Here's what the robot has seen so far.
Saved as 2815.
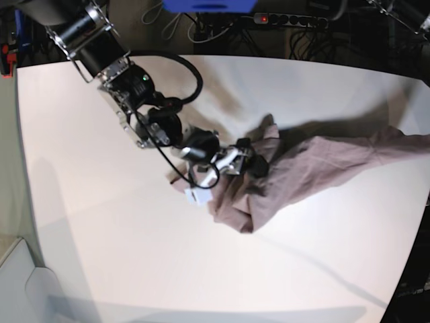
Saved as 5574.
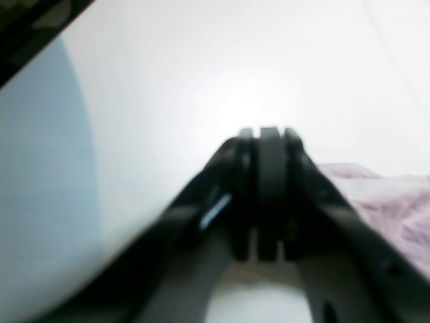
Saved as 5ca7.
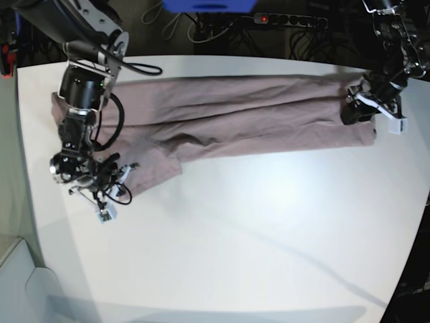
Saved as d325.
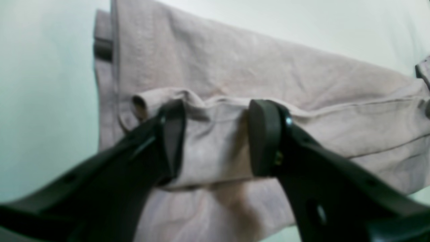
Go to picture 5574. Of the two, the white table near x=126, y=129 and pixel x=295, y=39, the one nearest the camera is the white table near x=126, y=129.
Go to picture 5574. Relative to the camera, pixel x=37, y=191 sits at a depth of 247mm.
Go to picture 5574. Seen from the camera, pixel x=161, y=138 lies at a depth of 286mm.
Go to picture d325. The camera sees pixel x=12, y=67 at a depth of 90mm.
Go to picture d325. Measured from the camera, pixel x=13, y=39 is 90mm away.
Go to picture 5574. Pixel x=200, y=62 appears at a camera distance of 321mm.
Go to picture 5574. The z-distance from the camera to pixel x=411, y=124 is 404mm.
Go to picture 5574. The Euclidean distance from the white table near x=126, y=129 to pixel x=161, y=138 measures 29mm.
